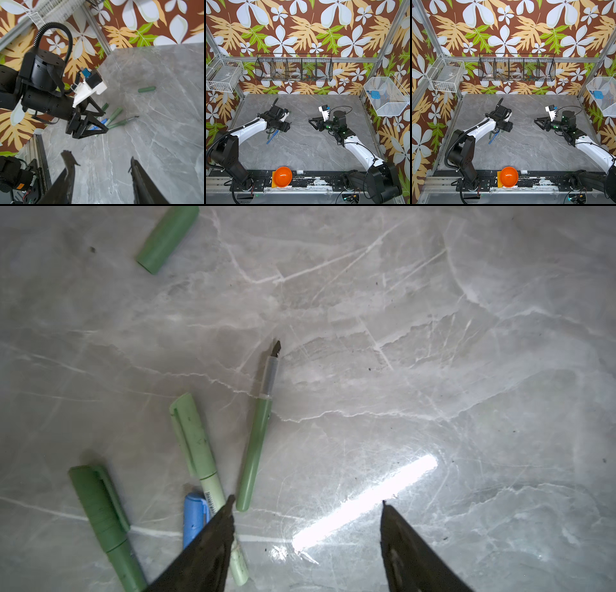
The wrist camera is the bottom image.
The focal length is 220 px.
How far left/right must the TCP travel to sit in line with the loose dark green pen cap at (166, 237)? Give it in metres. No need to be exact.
I'd say 0.10 metres left.
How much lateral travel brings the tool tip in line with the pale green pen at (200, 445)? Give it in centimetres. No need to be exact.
7 centimetres left, approximately.
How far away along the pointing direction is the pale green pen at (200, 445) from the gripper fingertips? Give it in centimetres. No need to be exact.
The pale green pen at (200, 445): 6 centimetres.
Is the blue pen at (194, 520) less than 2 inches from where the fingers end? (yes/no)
No.
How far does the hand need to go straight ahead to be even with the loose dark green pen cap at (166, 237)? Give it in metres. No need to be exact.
About 0.13 metres, forward only.
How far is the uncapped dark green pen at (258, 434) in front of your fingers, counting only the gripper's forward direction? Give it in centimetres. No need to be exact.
7 centimetres in the pointing direction.
